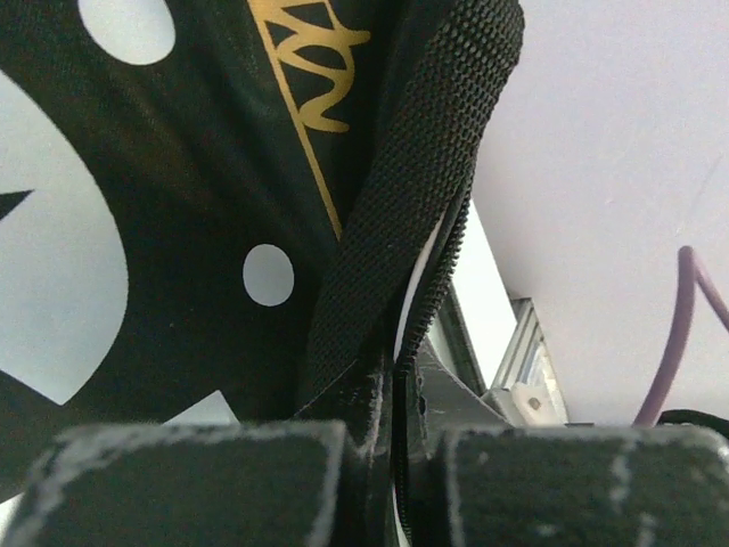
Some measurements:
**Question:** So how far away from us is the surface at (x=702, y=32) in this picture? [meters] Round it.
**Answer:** It's about 0.53 m away.

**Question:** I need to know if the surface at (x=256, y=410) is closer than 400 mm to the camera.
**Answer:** yes

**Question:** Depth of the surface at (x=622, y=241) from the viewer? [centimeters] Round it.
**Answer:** Roughly 68 cm from the viewpoint.

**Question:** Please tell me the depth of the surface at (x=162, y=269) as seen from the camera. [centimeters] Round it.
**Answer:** The depth is 22 cm.

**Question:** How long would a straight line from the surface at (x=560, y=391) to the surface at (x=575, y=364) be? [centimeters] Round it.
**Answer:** The distance is about 7 cm.

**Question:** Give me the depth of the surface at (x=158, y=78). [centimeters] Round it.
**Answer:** Depth: 20 cm.

